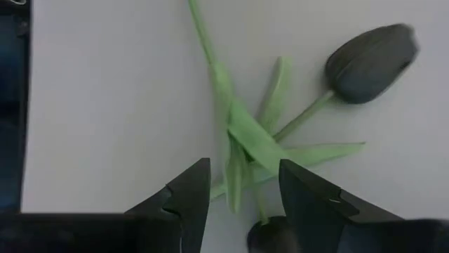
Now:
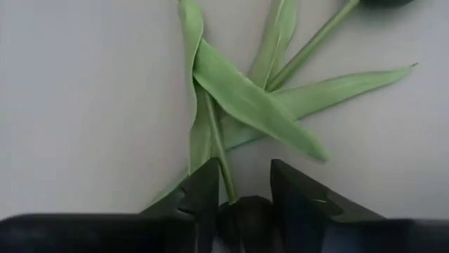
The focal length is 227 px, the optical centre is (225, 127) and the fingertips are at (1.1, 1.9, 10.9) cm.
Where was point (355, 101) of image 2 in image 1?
[325, 165]
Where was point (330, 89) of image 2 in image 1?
[311, 152]
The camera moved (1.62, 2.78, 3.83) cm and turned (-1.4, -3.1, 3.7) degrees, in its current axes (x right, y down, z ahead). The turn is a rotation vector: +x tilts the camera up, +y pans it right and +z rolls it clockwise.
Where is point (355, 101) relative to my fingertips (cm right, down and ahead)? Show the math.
Match in image 1: (325, 165)
Lens distortion: small
Corrected for the turn = (325, 165) rotated by (1.4, 3.1, -3.7) degrees = (342, 153)
Shift in y = 153 - 101 = 52 px
Pixels from centre = 153 - 127 = 26 px
Depth = (focal length * move down - pixels from centre * move ahead) / shift = (227 * 2.78 - 26 * 3.83) / 52 = (631.06 - 99.58) / 52 = 531.48 / 52 = 10.2 cm
Right of the camera = (x - centre x) * depth / focal length = (355 - 225) * 10.2 / 227 = 5.8 cm
Down from the camera = (y - centre y) * depth / focal length = (101 - 127) * 10.2 / 227 = -1.2 cm
Offset = (right, down, depth) - fingertips = (5.8, -1.2, 10.2) - (1.1, 1.9, 10.9) = (4.7, -3.1, -0.7) cm
Would closing now pinch that exact spot? no
